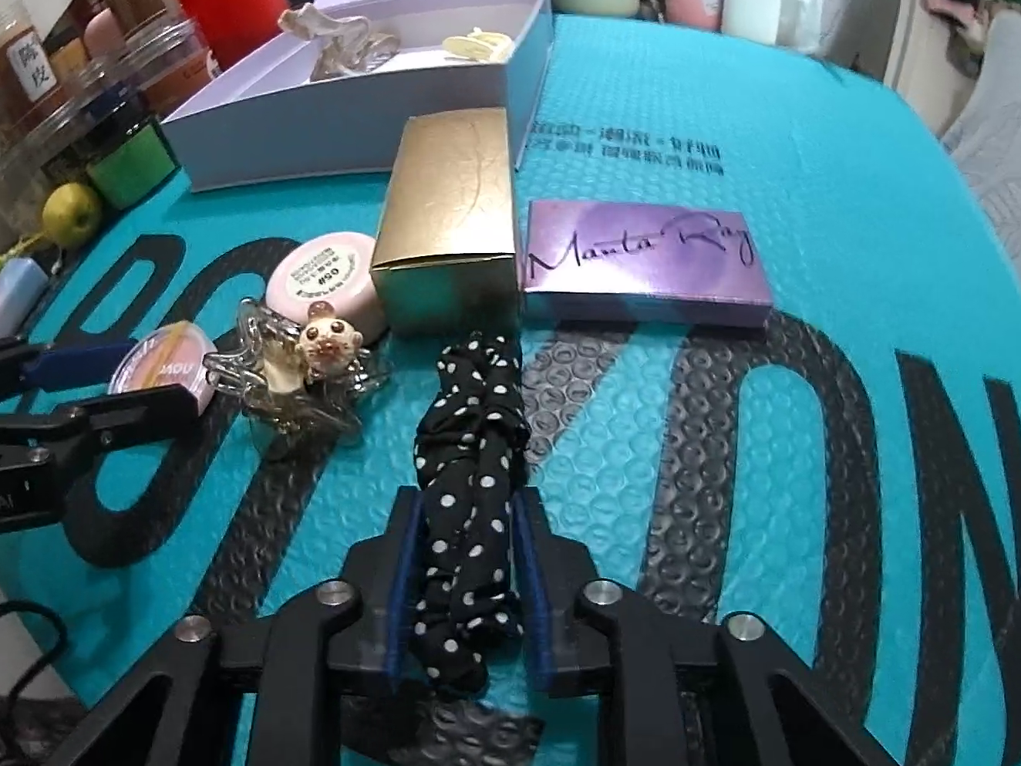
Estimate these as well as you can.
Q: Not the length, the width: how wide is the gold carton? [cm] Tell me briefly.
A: Somewhere near 4.4 centimeters.
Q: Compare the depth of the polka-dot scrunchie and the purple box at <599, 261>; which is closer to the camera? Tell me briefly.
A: Closer: the polka-dot scrunchie
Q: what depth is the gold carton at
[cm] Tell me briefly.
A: Estimated at 13.6 centimeters.
